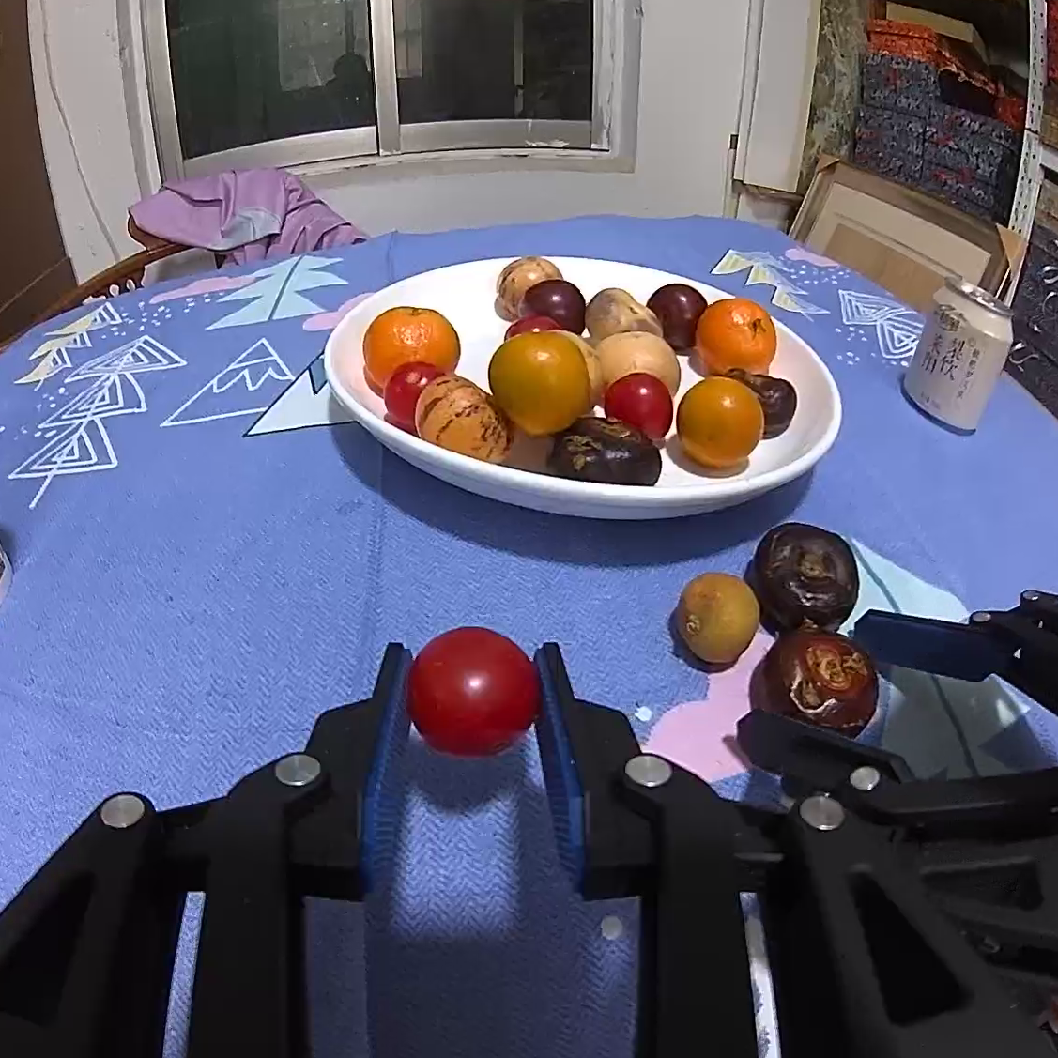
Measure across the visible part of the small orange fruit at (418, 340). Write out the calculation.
True size ≈ 4.5 cm
Opposite edges: (363, 358), (454, 329)
Size in pixels = √((454 - 363)² + (358 - 329)²) = 96 px
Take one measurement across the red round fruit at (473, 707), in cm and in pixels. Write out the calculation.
True size ≈ 2.6 cm
Opposite edges: (473, 627), (473, 756)
Size in pixels = 756 - 627 = 129 px
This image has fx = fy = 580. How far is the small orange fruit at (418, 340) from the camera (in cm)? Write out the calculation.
Depth = focal length × true size / size in pixels = 580 × 4.5 / 96 = 27.2 cm
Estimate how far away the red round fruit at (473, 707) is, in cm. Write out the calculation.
Depth = focal length × true size / size in pixels = 580 × 2.6 / 129 = 11.7 cm
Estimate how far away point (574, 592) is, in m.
0.198
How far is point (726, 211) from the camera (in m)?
1.289
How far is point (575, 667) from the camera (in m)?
0.176
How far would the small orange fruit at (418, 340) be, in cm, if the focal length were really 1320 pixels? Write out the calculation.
Depth = focal length × true size / size in pixels = 1320 × 4.5 / 96 = 61.9 cm
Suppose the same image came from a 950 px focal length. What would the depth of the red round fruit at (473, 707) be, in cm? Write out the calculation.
Depth = focal length × true size / size in pixels = 950 × 2.6 / 129 = 19.1 cm
